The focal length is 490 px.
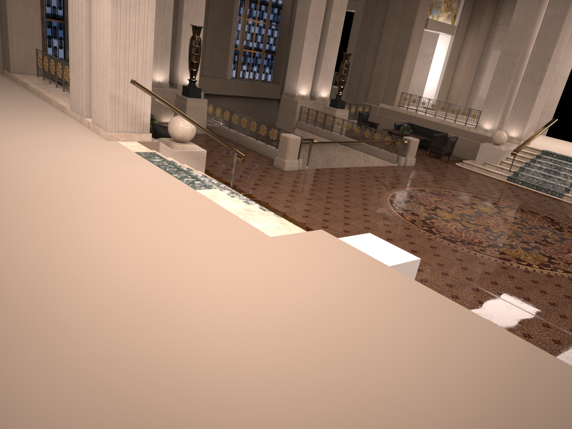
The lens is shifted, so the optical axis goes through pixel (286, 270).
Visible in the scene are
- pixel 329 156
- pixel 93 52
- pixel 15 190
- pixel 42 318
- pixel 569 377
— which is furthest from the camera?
pixel 329 156

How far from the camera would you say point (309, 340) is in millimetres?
3531

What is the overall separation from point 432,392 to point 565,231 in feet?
32.4

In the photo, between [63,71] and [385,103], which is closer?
[63,71]

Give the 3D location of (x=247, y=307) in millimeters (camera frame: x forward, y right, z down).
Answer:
(3806, -296, 282)

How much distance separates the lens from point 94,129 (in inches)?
319

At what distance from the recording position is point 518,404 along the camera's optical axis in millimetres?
3257

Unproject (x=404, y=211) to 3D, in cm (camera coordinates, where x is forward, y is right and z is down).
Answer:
(1054, 254, -128)

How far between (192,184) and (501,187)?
36.8 ft

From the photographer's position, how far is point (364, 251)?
5.74 m

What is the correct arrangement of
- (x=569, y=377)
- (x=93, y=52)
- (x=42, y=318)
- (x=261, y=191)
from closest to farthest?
(x=42, y=318), (x=569, y=377), (x=93, y=52), (x=261, y=191)

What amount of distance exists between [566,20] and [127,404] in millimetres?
17821

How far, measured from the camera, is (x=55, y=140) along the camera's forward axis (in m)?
7.26

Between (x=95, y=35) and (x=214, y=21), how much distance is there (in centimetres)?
1609

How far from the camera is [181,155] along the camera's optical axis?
8682 millimetres

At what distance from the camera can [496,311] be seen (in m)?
6.78

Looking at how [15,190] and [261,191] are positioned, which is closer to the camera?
[15,190]

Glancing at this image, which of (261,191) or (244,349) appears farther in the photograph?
(261,191)

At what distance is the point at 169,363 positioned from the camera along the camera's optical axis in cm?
303

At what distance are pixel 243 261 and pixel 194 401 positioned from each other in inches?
78.0

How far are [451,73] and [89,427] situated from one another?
80.9 feet

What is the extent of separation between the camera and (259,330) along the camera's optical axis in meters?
3.54

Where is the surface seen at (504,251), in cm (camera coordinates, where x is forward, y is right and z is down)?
(925, 411, -37)
